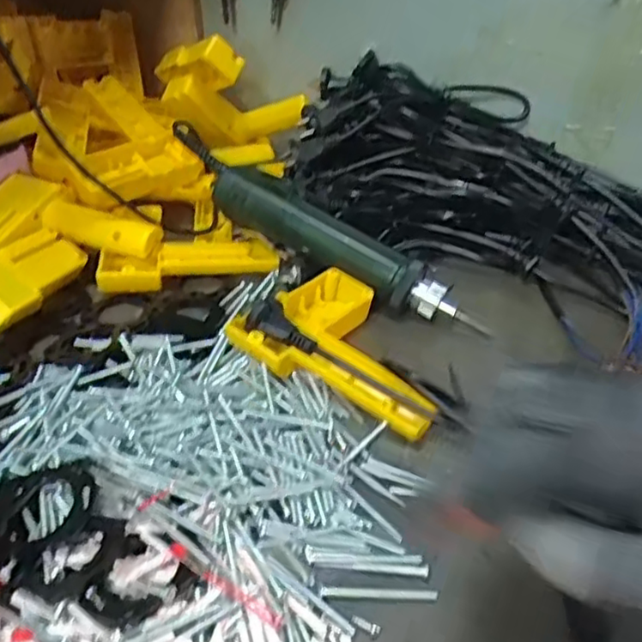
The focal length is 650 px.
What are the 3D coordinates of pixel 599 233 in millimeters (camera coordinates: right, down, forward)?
(237, -75, 556)

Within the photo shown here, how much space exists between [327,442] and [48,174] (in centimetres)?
38.7

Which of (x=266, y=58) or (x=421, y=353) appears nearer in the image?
(x=421, y=353)

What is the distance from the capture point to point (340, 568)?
32.8 centimetres

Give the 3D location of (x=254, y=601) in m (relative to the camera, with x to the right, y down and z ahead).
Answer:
(-0.031, 0.131, 0.304)

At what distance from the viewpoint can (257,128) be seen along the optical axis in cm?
72.8

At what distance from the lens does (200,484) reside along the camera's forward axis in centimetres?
35.5

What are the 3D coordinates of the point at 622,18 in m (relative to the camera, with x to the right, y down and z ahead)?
(0.289, -0.289, 0.624)

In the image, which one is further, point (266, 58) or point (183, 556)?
point (266, 58)

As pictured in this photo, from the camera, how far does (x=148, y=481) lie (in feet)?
1.155

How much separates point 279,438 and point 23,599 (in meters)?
0.154

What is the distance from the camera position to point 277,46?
733 millimetres

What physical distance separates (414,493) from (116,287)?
29.4cm

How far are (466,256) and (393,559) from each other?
30.8 cm

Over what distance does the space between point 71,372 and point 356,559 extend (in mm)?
229

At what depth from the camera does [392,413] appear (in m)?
0.399

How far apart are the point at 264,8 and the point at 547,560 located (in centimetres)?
65.1

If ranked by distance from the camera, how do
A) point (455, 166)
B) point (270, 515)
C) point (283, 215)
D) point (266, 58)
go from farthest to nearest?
point (266, 58)
point (455, 166)
point (283, 215)
point (270, 515)

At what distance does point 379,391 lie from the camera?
16.27 inches

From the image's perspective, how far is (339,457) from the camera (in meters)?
0.385

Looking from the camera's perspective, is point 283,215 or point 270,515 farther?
point 283,215

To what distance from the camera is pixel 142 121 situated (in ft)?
2.127

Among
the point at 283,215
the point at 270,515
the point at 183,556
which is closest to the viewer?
the point at 183,556
